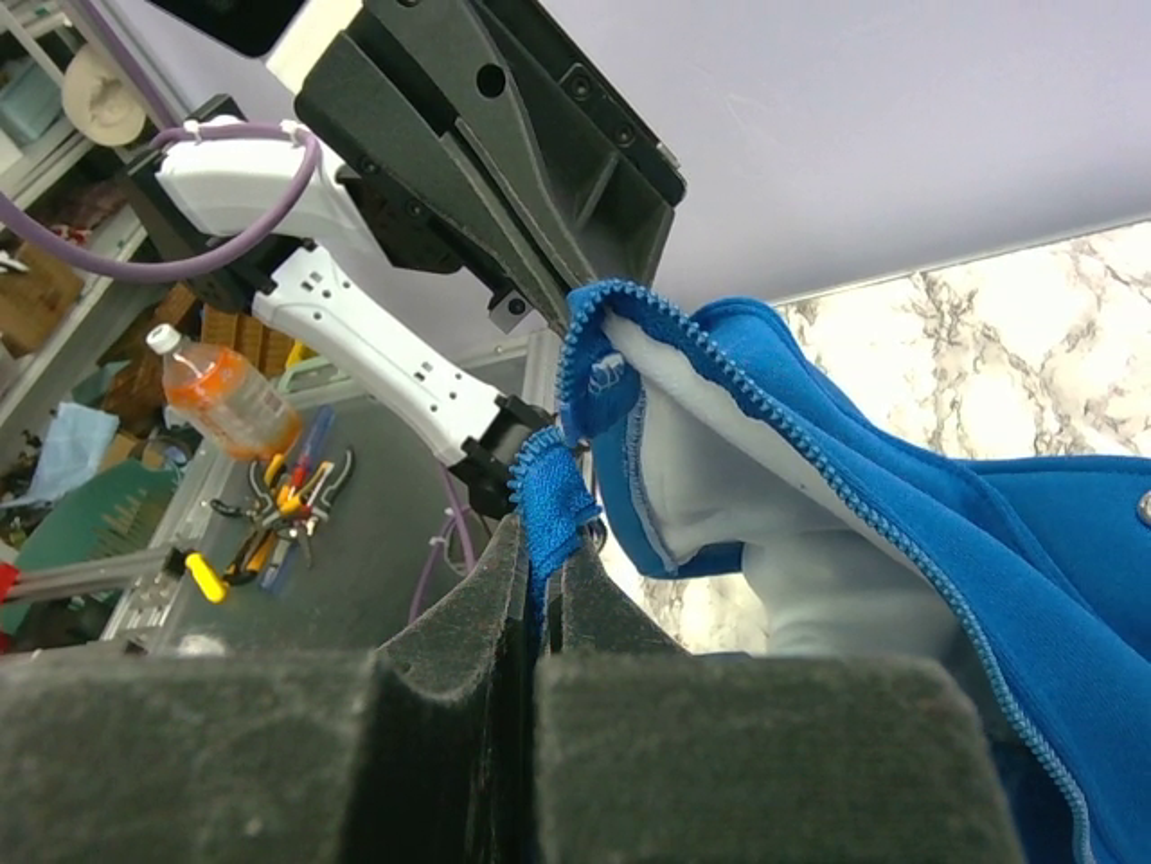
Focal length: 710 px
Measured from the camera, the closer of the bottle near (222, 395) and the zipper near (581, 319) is the zipper.
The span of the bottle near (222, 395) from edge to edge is 100 mm.
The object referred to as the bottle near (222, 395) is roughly 202 mm long.
